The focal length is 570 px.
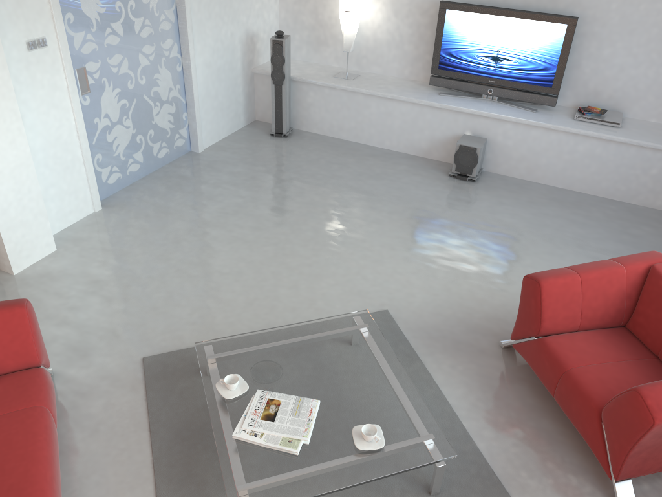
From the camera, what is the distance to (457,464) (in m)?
3.06

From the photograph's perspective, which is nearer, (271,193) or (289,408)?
(289,408)

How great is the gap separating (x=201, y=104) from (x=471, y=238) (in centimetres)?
320

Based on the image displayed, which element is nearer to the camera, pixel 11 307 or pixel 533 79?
pixel 11 307

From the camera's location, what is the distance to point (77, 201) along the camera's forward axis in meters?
4.95

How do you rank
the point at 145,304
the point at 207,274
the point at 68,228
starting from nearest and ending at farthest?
the point at 145,304
the point at 207,274
the point at 68,228

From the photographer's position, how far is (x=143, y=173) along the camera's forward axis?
5.75 meters

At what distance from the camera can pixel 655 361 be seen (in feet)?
10.7

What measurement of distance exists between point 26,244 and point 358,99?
12.3 ft

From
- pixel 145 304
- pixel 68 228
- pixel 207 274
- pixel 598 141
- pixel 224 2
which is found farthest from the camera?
pixel 224 2

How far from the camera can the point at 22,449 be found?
8.48ft

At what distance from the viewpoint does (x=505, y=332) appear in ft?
13.1

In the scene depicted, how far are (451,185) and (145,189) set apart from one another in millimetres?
3054

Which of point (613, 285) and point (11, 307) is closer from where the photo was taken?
point (11, 307)

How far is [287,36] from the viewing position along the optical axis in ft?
20.7

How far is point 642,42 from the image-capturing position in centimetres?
550

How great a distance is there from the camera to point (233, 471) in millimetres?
2651

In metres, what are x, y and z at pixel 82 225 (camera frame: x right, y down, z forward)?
(-2.15, -0.20, 4.96)

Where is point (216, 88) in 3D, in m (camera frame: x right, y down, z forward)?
(-1.26, -1.75, 6.31)

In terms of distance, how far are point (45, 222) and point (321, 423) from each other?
2884 millimetres

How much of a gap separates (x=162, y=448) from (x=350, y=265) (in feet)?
6.82

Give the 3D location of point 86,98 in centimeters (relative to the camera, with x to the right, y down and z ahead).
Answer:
(-207, -127, 486)

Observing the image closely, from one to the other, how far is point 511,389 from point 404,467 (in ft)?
3.75
